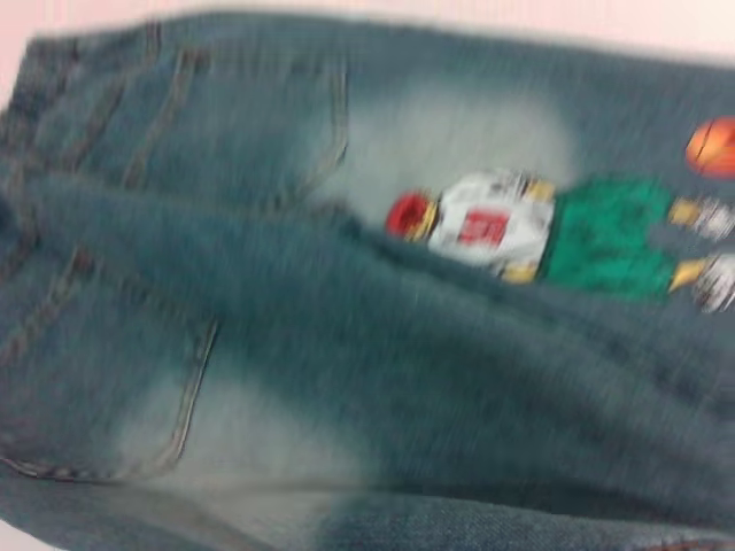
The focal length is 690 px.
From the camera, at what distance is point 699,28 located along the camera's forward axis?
0.357m

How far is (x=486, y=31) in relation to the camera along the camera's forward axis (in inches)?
15.43

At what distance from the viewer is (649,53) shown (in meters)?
0.358

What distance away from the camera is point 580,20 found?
1.248 ft

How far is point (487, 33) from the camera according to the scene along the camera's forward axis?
388 millimetres
